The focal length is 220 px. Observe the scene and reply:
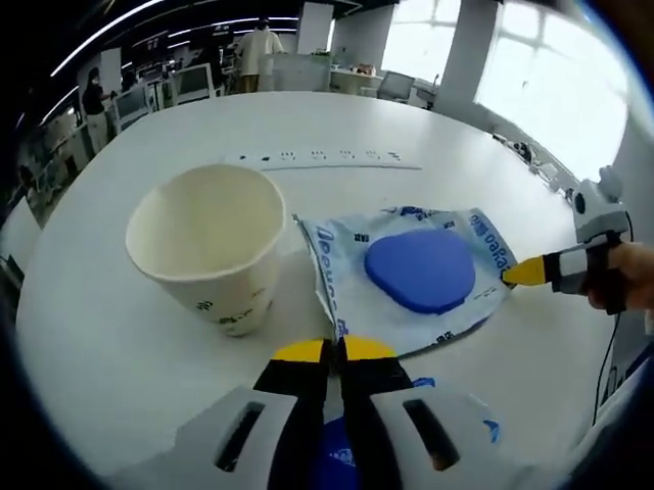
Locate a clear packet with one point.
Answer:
(408, 278)

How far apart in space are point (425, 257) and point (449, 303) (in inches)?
1.67

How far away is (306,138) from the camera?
12.38 inches

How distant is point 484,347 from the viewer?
126 millimetres

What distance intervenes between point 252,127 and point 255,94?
38.8cm

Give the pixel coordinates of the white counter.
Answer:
(122, 346)

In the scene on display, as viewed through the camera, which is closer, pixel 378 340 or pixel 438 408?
pixel 438 408

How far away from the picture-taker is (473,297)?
5.73 inches

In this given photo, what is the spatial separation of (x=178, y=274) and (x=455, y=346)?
18.2cm

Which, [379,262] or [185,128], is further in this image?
[185,128]

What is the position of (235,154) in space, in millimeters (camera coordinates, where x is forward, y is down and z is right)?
(258, -122, -136)

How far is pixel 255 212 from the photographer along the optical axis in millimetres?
99

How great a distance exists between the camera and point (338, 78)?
8.542ft

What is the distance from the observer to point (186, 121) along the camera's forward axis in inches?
14.30

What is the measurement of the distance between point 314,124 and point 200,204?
1.145ft

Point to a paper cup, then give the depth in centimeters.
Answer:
(208, 244), 11.1 centimeters

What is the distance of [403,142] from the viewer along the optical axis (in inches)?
14.80

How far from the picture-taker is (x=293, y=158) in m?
0.263

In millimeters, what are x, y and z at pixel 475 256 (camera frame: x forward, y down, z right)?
(176, 13, 136)

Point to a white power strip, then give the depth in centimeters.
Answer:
(323, 159), 27.0 centimeters

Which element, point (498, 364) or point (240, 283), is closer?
point (240, 283)
